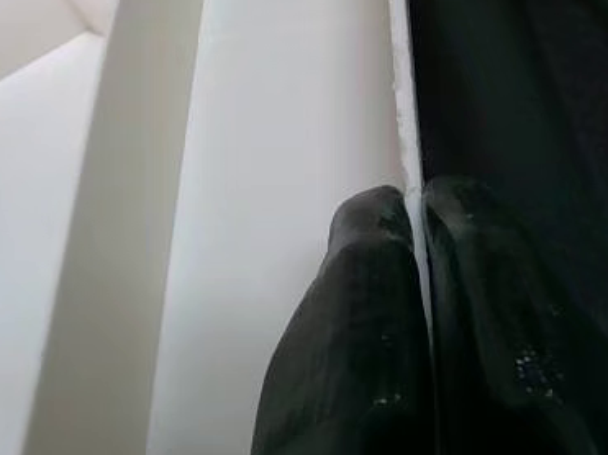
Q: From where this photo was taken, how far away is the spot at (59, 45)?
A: 8.9 inches
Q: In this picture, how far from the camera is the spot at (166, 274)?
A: 6.4 inches
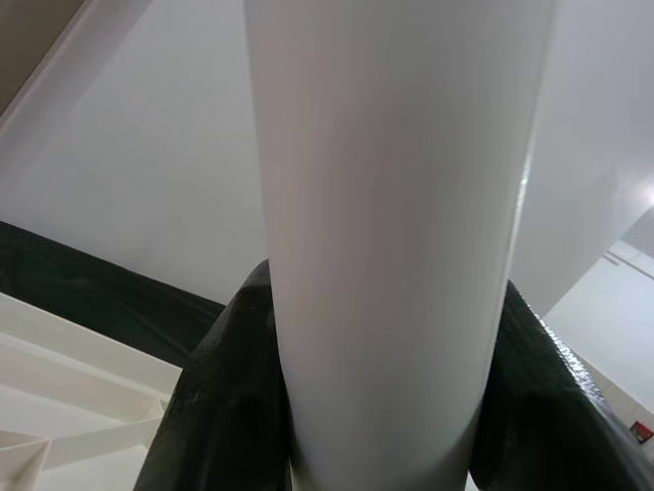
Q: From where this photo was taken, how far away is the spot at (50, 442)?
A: 11.4 inches
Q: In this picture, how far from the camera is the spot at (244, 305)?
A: 2.6 inches
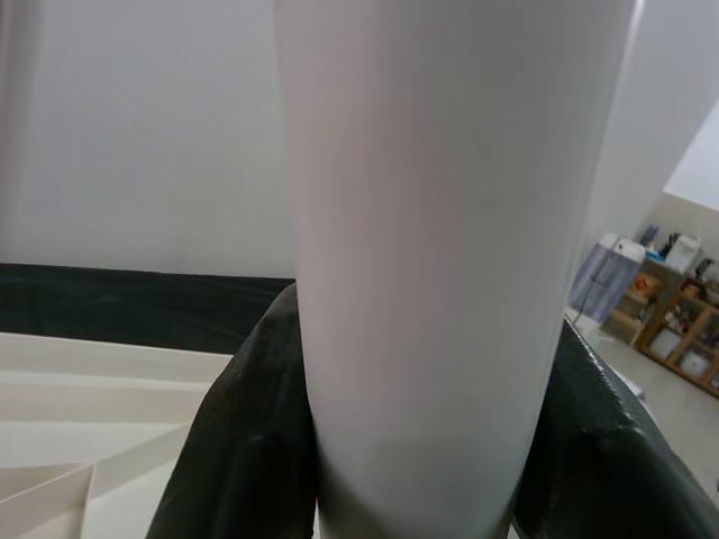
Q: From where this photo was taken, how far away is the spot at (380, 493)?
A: 2.3 inches
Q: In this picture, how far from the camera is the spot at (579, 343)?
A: 2.6 inches
